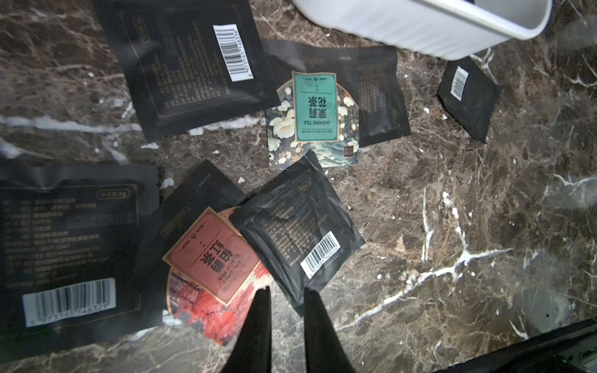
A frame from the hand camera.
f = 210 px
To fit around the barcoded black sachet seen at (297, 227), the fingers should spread 3.0 inches.
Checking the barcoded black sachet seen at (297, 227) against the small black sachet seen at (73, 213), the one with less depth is the small black sachet.
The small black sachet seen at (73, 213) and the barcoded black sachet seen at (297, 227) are 5.0 inches apart.
